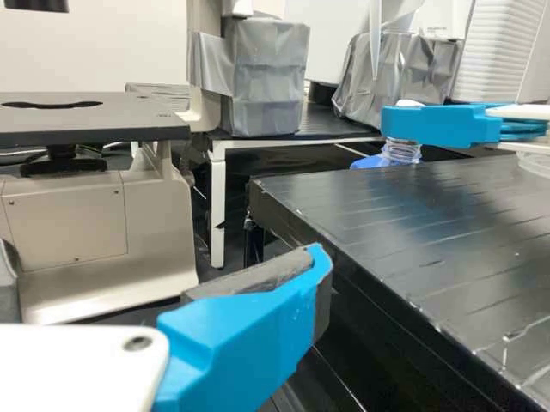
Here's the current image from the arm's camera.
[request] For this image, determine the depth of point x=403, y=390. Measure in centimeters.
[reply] 16.3
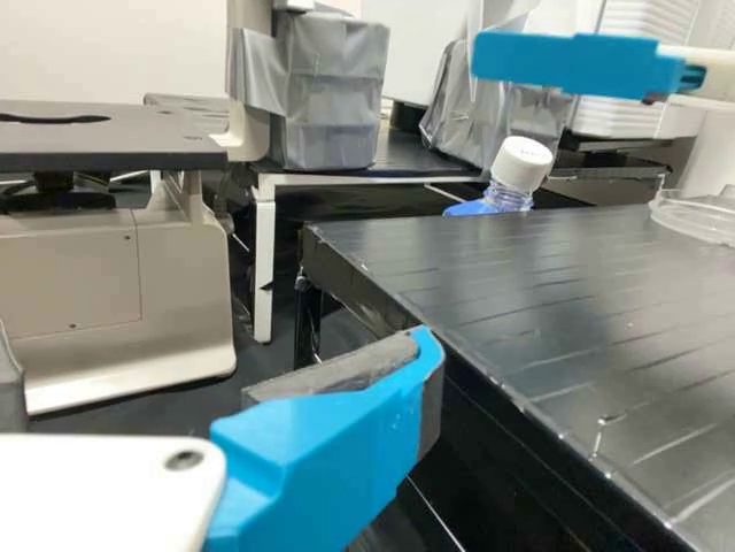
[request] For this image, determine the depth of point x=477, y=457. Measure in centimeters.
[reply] 17.4
